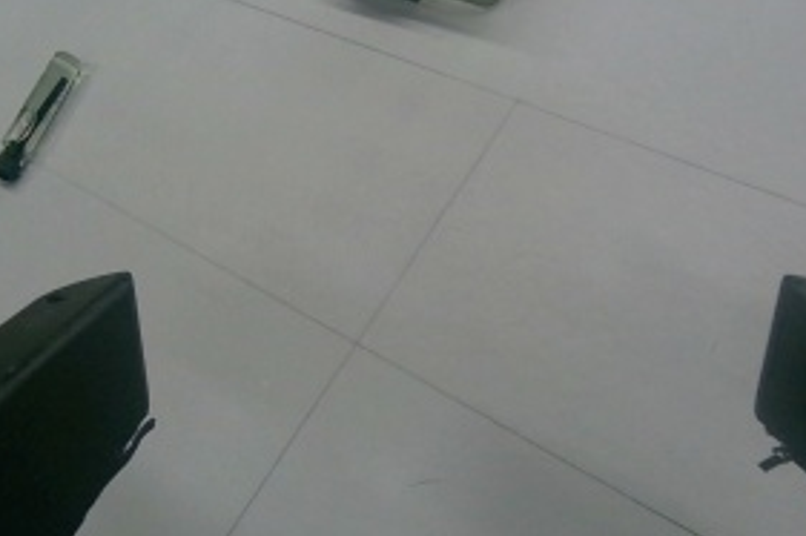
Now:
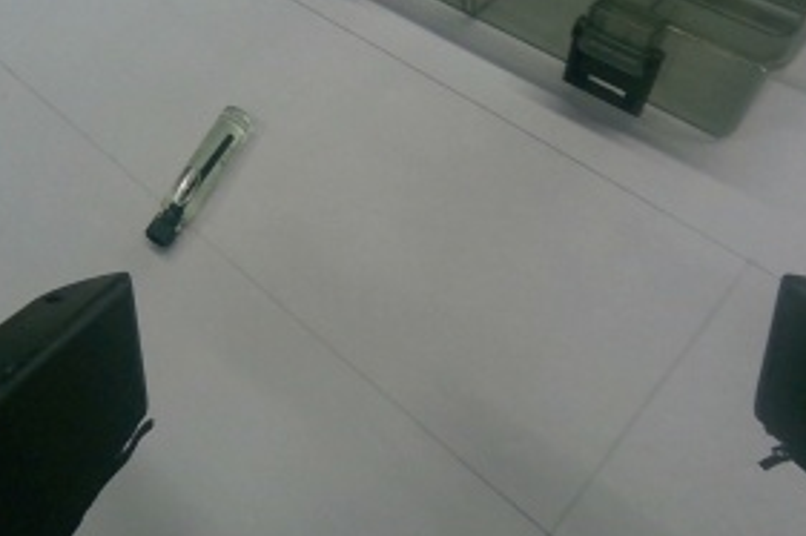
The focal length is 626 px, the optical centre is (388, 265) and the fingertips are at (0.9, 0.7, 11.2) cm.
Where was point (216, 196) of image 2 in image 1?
[55, 130]
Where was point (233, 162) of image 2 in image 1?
[69, 101]
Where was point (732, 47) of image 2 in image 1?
out of view
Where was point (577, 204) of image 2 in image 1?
[372, 82]
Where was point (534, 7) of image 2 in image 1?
out of view
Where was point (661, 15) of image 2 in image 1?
out of view
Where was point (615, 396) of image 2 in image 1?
[409, 225]
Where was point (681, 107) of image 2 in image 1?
out of view
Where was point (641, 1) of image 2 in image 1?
out of view
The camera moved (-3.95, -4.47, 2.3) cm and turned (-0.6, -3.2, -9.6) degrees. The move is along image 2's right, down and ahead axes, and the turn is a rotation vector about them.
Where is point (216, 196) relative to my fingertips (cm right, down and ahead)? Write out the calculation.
Match in image 1: (55, 130)
Lens distortion: small
Corrected for the turn = (55, 130) rotated by (0.6, 3.2, 9.6) degrees = (124, 77)
Parallax in y = 77 - 196 = -119 px
Pixels from centre = 77 - 265 = -188 px
Depth = (focal length × move down - pixels from centre × move ahead) / parallax = (626 × (-4.47) - (-188) × 2.3) / (-119) = (-2798.22 - (-432.4)) / (-119) = -2365.82 / (-119) = 19.9 cm
Right of the camera = (x - centre x) × depth / focal length = (216 - 388) × 19.9 / 626 = -5.5 cm
Down from the camera = (y - centre y) × depth / focal length = (196 - 265) × 19.9 / 626 = -2.2 cm
From the fingertips = (right, down, depth) - fingertips = (-5.5, -2.2, 19.9) - (0.9, 0.7, 11.2) = (-6.4, -2.9, 8.7) cm
If I closed now, would that point be between the fingertips? no
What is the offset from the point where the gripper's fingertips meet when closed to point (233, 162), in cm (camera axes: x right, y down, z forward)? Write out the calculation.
Match in image 1: (69, 101)
Lens distortion: small
Corrected for the turn = (69, 101) rotated by (0.6, 3.2, 9.6) degrees = (142, 51)
Parallax in y = 51 - 162 = -111 px
Pixels from centre = 51 - 265 = -214 px
Depth = (focal length × move down - pixels from centre × move ahead) / parallax = (626 × (-4.47) - (-214) × 2.3) / (-111) = (-2798.22 - (-492.2)) / (-111) = -2306.02 / (-111) = 20.8 cm
Right of the camera = (x - centre x) × depth / focal length = (233 - 388) × 20.8 / 626 = -5.2 cm
Down from the camera = (y - centre y) × depth / focal length = (162 - 265) × 20.8 / 626 = -3.4 cm
From the fingertips = (right, down, depth) - fingertips = (-5.2, -3.4, 20.8) - (0.9, 0.7, 11.2) = (-6.1, -4.1, 9.6) cm
If I closed now, would that point be between the fingertips? no
